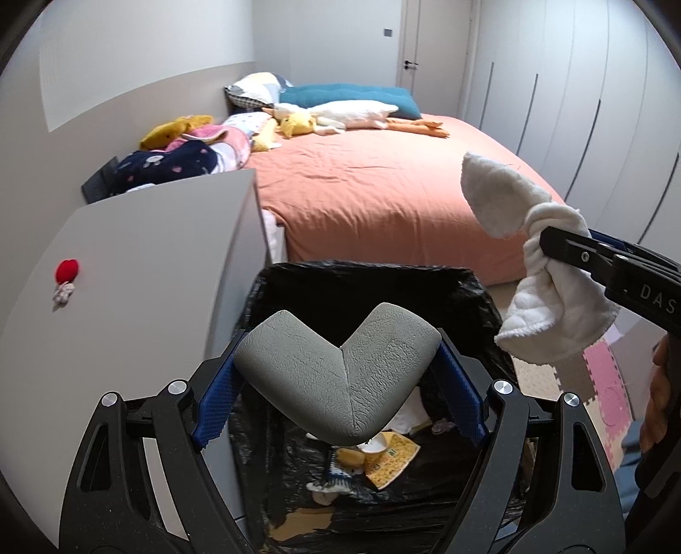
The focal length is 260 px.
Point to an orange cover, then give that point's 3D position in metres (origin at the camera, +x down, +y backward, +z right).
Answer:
(383, 191), at (-0.292, -0.921, 0.150)

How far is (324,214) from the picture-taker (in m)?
0.838

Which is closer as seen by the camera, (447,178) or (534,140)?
(447,178)

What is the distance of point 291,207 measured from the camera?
0.827 meters

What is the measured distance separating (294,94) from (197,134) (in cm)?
120.5

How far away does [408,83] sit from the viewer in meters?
2.348

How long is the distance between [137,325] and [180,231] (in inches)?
5.65

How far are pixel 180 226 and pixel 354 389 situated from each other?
1.069 ft

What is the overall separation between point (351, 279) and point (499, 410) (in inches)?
11.47

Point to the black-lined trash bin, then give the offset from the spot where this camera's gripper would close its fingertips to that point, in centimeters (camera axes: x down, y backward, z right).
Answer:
[383,277], offset (-2.8, -21.9, 5.5)

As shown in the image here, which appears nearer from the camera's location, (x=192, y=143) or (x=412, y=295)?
(x=412, y=295)

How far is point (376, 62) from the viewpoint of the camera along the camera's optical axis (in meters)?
2.145

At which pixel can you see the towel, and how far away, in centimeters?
[559,302], 11.1 centimeters

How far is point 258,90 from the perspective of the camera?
1412 mm

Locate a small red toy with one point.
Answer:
(67, 270)

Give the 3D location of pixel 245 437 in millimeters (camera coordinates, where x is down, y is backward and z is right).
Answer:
(160, -205, -93)

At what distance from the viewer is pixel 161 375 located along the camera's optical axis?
16.8cm

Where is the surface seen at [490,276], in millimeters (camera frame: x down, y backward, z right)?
(20, -1102, 703)

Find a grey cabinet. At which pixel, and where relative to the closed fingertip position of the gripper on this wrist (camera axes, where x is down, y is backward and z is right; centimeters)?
[127,277], offset (-2.8, -10.5, -25.5)

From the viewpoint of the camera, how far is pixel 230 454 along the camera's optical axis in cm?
19.2

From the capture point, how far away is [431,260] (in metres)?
0.970

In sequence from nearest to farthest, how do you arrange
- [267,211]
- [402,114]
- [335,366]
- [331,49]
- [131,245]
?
[335,366]
[131,245]
[267,211]
[402,114]
[331,49]

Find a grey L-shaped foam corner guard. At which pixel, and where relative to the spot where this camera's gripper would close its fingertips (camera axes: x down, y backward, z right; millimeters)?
(336, 375), offset (0, 47, -2)
